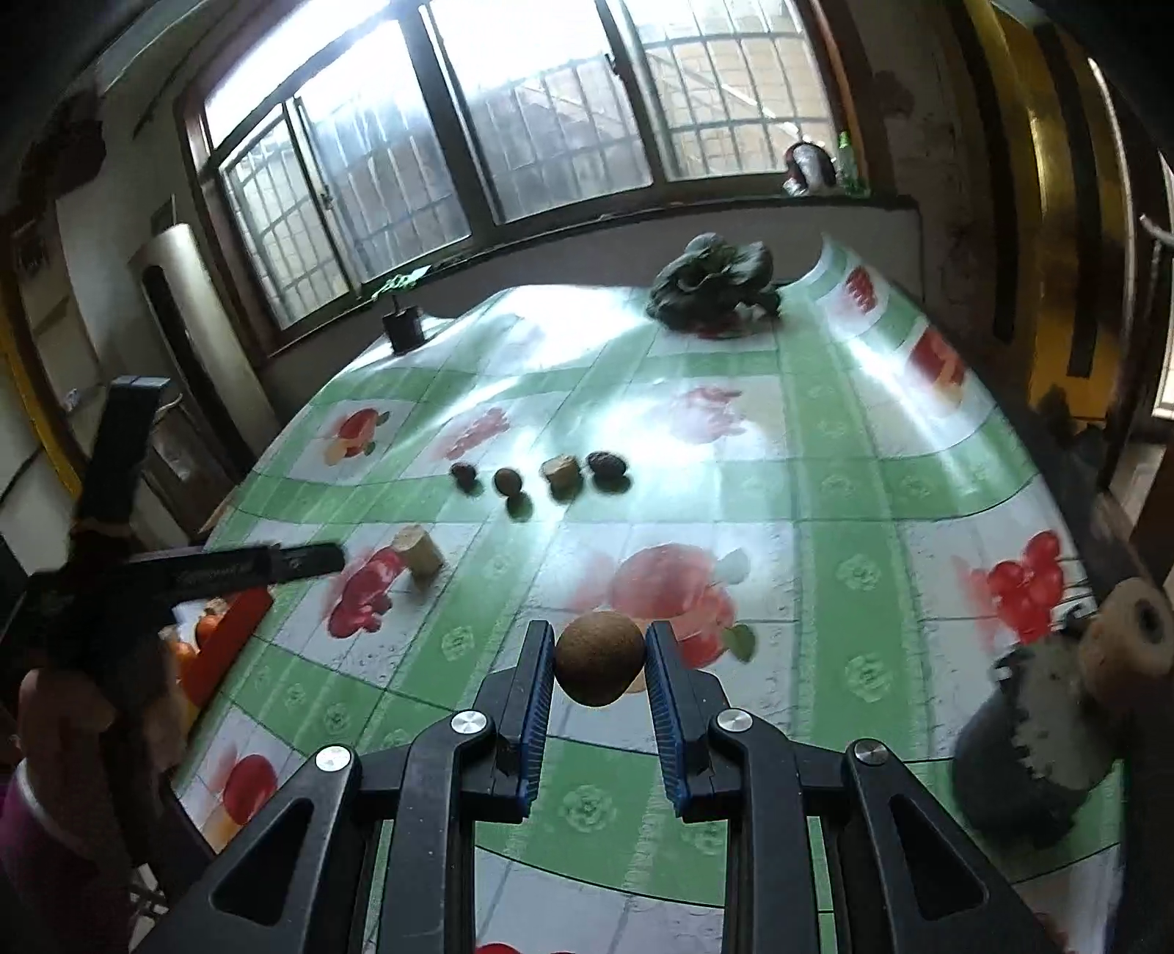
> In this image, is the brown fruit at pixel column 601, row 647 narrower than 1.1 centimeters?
no
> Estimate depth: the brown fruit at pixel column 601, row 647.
about 10.8 centimeters
